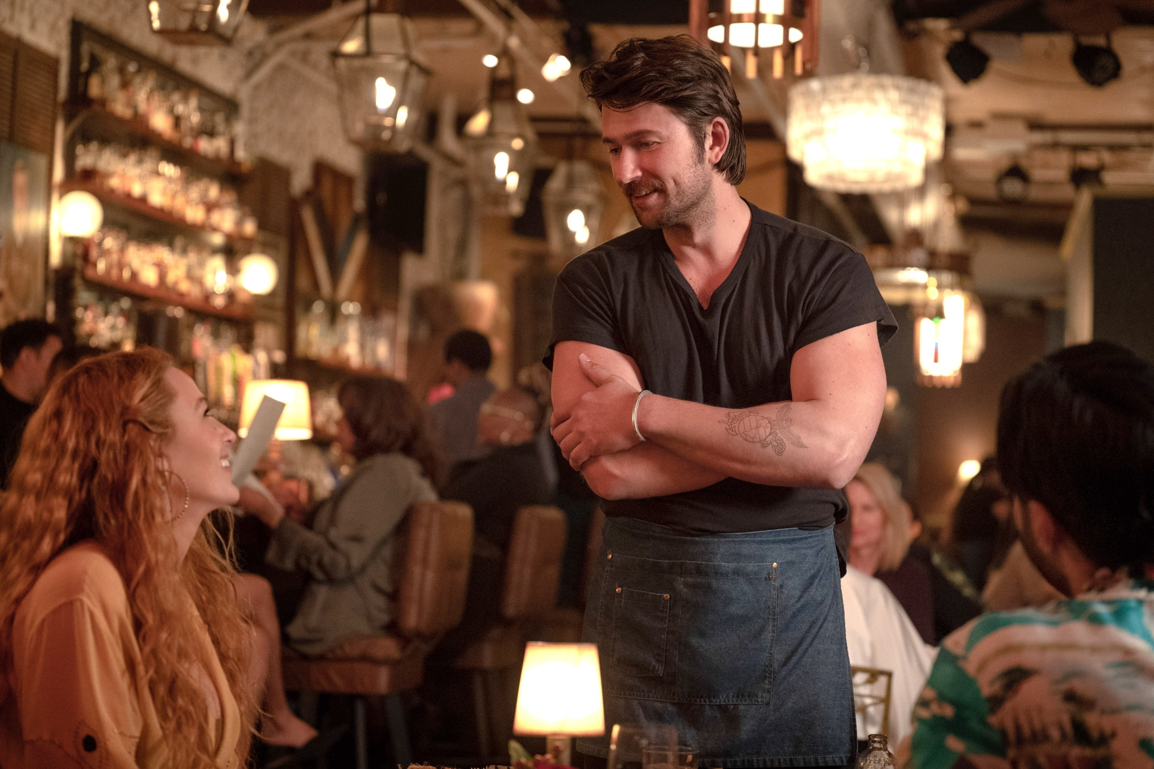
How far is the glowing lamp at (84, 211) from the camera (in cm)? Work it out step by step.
Edge pixels: (81, 190), (81, 237)
Actual size ~ 19.7 cm
Apparent size = 237 - 190 = 47 px
Focal length ~ 1240 px
Depth = focal length * actual size / apparent size = 1240 * 19.7 / 47 = 519.7 cm
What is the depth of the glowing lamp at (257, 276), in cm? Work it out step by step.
Edge pixels: (257, 253), (258, 294)
Actual size ~ 22.9 cm
Apparent size = sqrt((258 - 257)**2 + (294 - 253)**2) = 41 px
Depth = focal length * actual size / apparent size = 1240 * 22.9 / 41 = 692.6 cm
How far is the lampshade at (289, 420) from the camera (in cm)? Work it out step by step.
Edge pixels: (240, 410), (310, 410)
Actual size ~ 26.6 cm
Apparent size = 310 - 240 = 70 px
Depth = focal length * actual size / apparent size = 1240 * 26.6 / 70 = 471.2 cm
